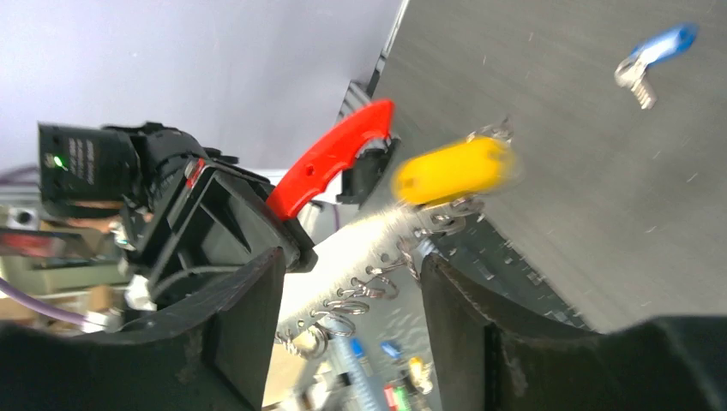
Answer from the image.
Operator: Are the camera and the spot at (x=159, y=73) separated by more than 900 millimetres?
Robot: No
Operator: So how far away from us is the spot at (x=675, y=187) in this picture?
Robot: 336 millimetres
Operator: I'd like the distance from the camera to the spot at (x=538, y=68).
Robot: 444 millimetres
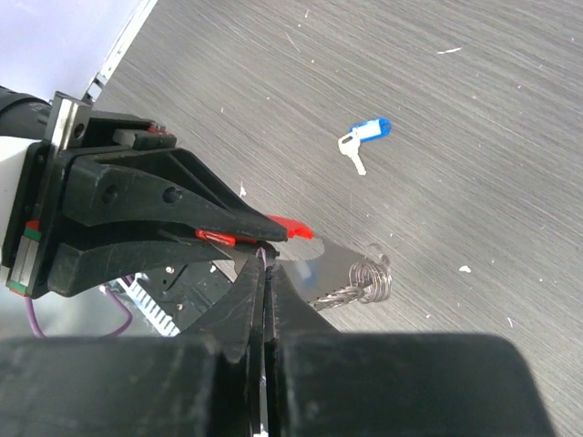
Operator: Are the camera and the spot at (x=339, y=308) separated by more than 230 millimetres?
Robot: Yes
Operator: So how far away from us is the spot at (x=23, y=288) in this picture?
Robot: 145 millimetres
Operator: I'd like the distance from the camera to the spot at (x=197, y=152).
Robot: 551 millimetres
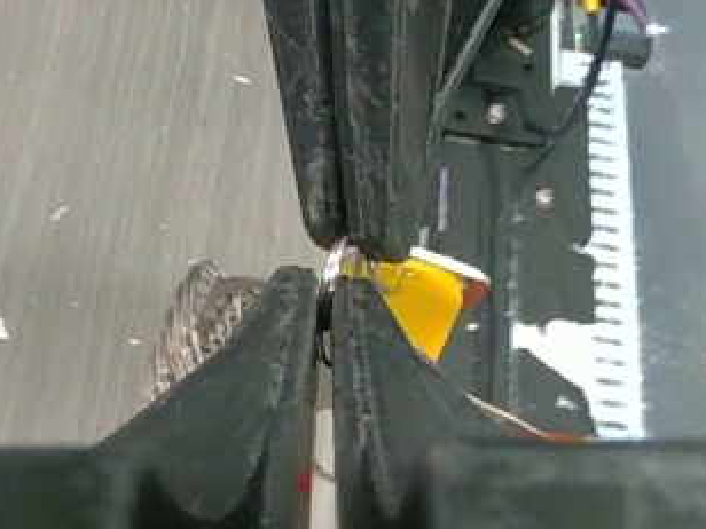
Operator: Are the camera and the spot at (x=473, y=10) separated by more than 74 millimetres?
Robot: Yes
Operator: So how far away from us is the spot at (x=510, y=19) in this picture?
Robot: 562 millimetres
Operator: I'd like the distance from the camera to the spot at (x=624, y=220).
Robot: 557 millimetres
